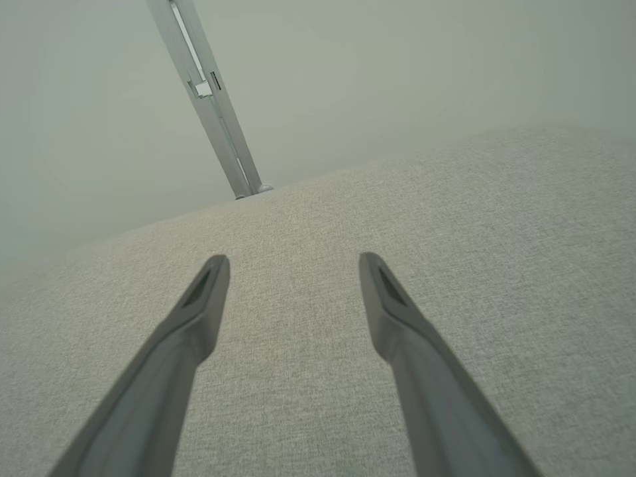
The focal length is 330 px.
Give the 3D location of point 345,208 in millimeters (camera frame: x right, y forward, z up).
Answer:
(28, 350, 32)

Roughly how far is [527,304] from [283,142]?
59.6 cm

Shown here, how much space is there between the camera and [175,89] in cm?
62.3

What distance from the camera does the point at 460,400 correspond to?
0.211 feet

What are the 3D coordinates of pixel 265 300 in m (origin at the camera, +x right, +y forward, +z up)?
(-0.042, 0.263, -0.050)

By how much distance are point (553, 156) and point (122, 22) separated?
2.279 feet

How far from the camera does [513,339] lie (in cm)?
20.1

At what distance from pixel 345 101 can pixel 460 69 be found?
22.2cm

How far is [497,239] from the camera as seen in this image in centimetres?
26.6

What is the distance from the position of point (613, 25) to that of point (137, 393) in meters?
0.896

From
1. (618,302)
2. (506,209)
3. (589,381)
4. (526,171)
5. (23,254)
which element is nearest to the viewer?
(589,381)

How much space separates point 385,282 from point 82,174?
849 millimetres

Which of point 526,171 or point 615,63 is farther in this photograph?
point 615,63

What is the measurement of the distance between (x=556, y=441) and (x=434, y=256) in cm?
13.4

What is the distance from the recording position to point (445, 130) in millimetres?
718

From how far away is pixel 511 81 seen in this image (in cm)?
66.5

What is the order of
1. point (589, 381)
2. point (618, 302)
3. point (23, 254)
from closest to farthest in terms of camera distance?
point (589, 381) < point (618, 302) < point (23, 254)

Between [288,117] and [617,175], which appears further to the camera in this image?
[288,117]

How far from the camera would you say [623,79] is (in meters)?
0.671

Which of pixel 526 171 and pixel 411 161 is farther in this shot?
pixel 411 161

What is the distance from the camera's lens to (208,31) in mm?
579

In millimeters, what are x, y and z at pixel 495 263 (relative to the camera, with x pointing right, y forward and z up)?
(126, 248, -18)

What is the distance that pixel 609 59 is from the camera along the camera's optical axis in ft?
2.125
